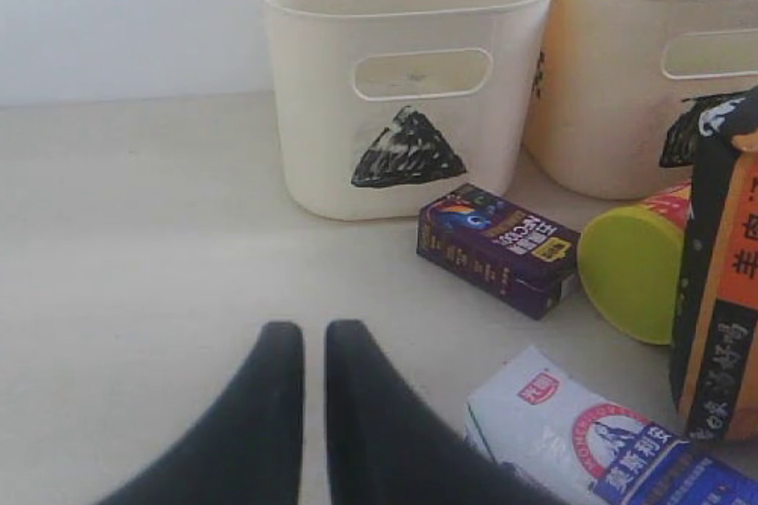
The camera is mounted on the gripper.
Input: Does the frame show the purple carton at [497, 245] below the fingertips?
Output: No.
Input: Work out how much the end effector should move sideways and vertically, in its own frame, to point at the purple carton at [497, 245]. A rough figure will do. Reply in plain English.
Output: To center the purple carton at [497, 245] on the tool axis, the gripper moves 0.10 m right and 0.09 m down.
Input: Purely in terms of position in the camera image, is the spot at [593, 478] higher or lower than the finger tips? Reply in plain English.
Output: In the camera image, the spot at [593, 478] appears lower than the finger tips.
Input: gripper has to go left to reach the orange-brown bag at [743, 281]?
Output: No.
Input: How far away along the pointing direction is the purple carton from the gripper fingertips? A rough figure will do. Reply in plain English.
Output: Looks like 0.27 m.
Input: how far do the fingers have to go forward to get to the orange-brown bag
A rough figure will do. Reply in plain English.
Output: 0.14 m or so.
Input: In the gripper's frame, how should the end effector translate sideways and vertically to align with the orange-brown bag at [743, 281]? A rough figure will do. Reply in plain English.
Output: The gripper should go 0.15 m right and 0.05 m down.
